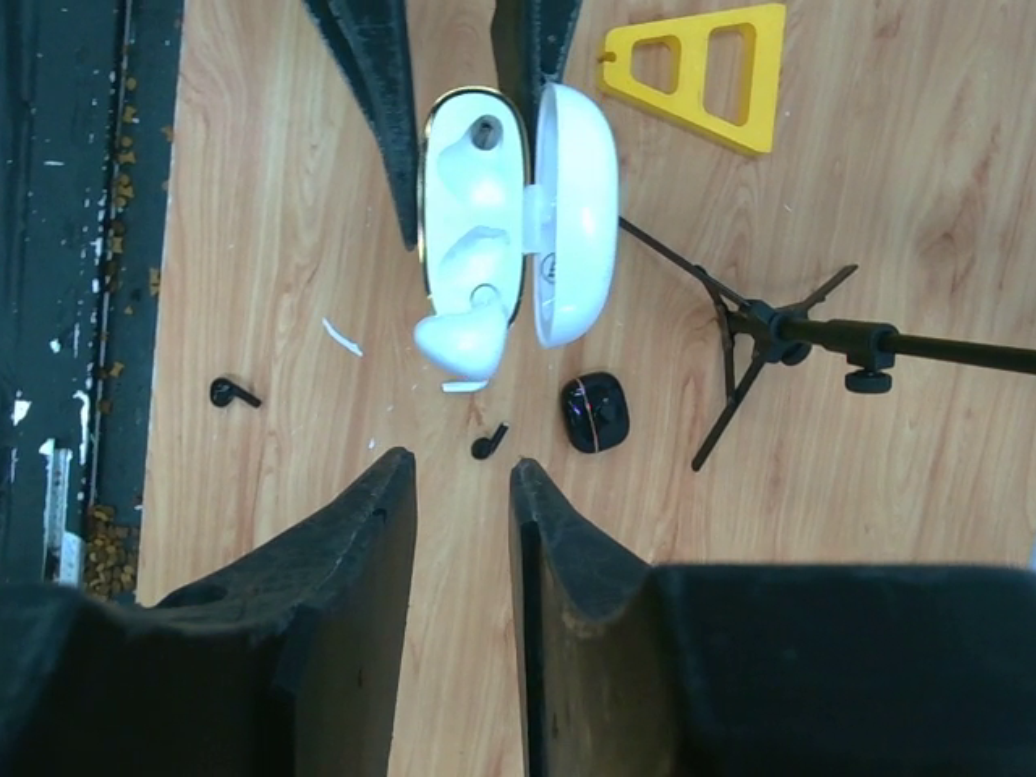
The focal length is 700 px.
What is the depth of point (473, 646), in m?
0.496
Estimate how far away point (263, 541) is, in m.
0.453
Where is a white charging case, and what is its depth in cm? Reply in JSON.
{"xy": [497, 217], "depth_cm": 14.9}
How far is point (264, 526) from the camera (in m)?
0.452
